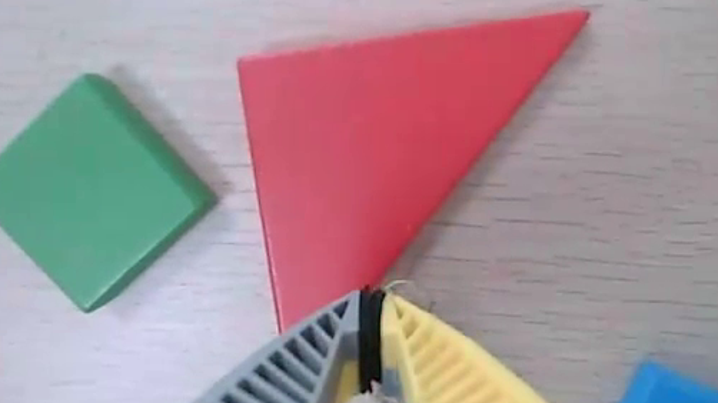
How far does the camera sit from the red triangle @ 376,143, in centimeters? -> 13.2 centimeters
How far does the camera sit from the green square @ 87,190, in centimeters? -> 13.3 centimeters
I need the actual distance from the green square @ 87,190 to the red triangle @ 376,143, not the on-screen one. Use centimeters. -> 6.0 centimeters
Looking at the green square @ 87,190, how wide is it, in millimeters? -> 37 millimeters
